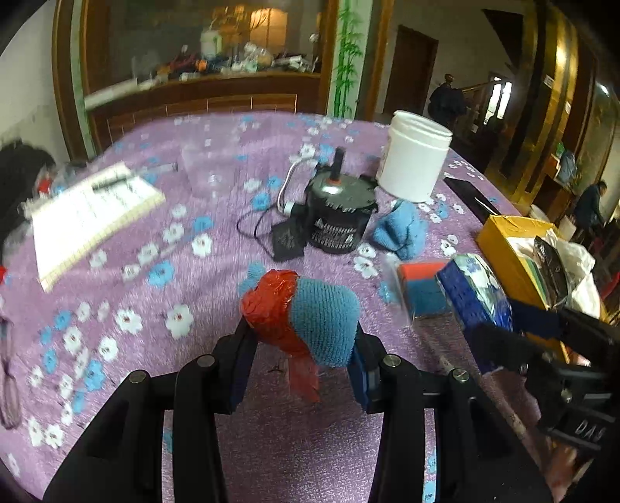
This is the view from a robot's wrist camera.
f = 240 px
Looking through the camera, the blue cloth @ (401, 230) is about 19.2 cm away.
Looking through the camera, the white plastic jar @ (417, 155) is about 24.3 cm away.
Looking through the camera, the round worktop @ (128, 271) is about 17.4 cm away.
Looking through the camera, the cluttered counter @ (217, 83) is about 79.1 cm away.
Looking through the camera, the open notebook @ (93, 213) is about 21.8 cm away.
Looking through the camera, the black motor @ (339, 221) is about 18.3 cm away.
